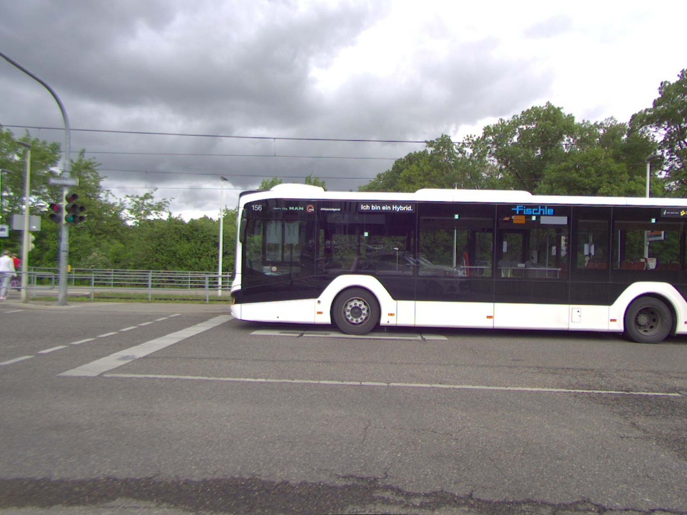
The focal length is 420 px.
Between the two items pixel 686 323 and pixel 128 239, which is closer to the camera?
pixel 686 323

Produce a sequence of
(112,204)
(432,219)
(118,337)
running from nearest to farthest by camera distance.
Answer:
(118,337) < (432,219) < (112,204)

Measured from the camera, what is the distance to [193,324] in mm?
9597

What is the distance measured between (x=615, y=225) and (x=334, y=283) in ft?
23.9

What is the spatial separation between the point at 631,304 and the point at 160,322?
10.1 metres

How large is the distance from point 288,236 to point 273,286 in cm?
107

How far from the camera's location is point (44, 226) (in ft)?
97.7

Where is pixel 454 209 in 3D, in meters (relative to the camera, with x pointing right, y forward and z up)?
(2.28, 8.51, 0.94)

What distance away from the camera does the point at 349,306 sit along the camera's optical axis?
8.78 metres

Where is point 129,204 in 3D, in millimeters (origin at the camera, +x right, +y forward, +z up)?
(-18503, 37984, 4469)

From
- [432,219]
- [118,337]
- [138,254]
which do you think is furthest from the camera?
[138,254]

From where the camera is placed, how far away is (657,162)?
62.7 m

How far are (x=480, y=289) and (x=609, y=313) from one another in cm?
267

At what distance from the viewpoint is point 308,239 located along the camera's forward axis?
8.86 m

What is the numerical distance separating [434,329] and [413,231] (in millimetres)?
2189

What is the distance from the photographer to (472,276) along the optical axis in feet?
27.9

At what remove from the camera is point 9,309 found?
11.4 m

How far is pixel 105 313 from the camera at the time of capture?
11187 millimetres

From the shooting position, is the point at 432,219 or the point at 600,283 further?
the point at 432,219

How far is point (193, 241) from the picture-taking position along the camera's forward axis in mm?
29320

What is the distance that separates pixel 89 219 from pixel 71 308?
23.7 m

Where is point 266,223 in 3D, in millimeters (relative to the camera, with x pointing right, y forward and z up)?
(-1576, 8850, 670)
